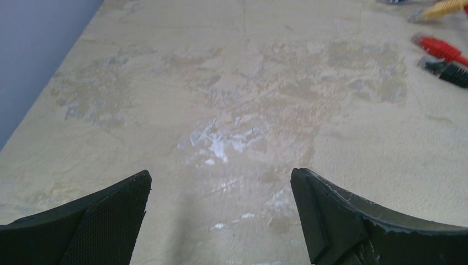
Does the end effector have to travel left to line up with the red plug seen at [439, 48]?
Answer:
no
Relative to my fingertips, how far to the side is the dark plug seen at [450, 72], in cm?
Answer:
For the dark plug seen at [450, 72]: 19.7 cm right.
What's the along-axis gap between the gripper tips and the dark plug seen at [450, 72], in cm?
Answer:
Around 9.9 cm to go.
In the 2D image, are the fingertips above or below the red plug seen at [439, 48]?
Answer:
In the 2D image, the fingertips are below the red plug seen at [439, 48].
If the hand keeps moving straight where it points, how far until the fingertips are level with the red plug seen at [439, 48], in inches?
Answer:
5.0 in forward.
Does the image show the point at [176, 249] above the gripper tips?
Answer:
No.
